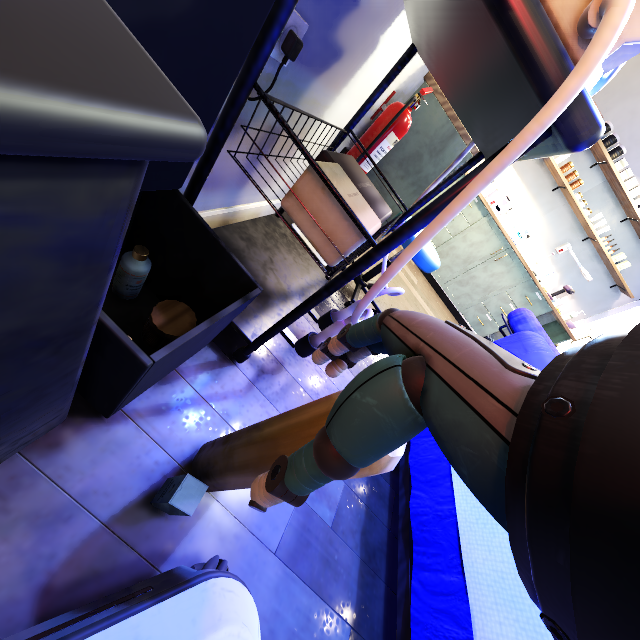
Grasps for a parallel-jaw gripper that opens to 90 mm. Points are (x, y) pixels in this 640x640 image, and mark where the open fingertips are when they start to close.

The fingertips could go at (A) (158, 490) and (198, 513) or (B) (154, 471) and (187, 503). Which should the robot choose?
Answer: A

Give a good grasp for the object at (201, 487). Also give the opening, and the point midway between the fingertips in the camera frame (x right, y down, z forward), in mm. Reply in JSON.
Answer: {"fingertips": [[184, 471], [187, 517]], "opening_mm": 79, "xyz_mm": [-261, 339, 483]}

